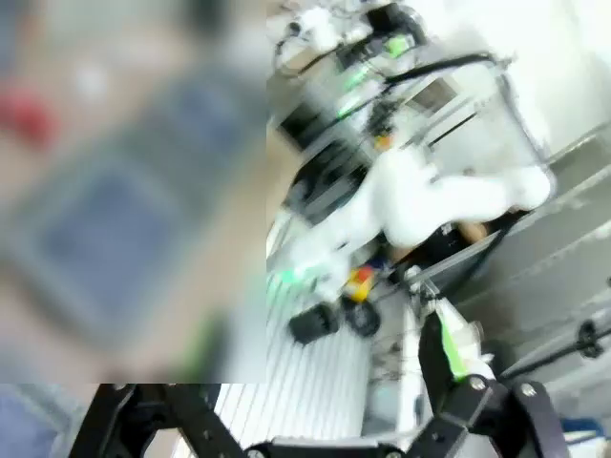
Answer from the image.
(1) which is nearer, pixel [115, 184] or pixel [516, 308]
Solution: pixel [115, 184]
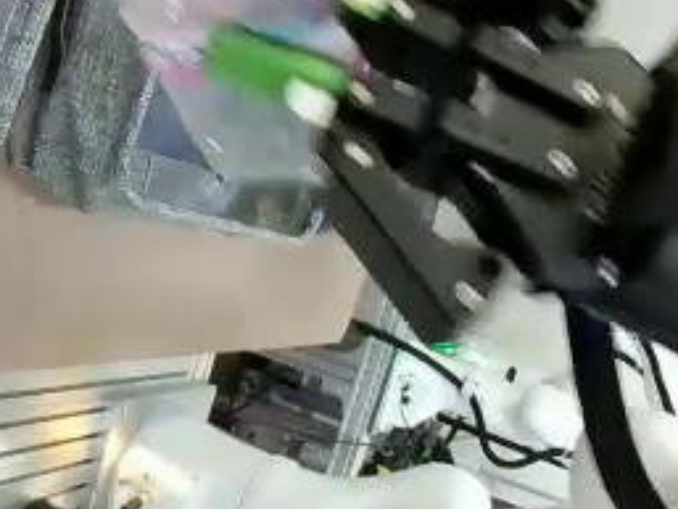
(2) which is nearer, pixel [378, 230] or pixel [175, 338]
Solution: pixel [378, 230]
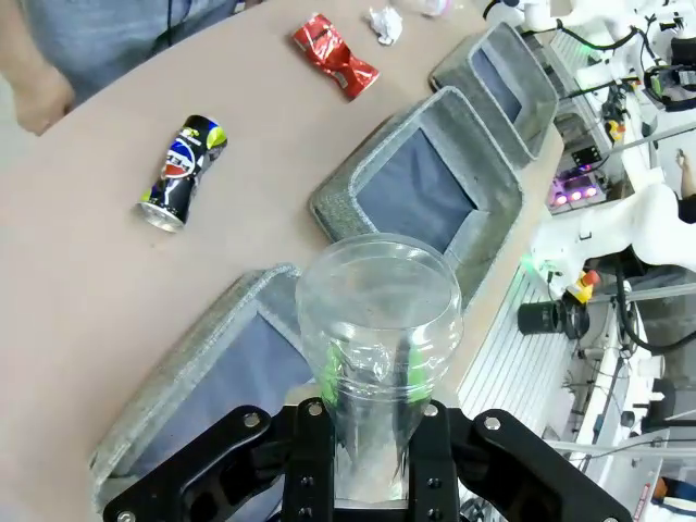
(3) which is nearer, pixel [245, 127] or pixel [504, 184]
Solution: pixel [245, 127]
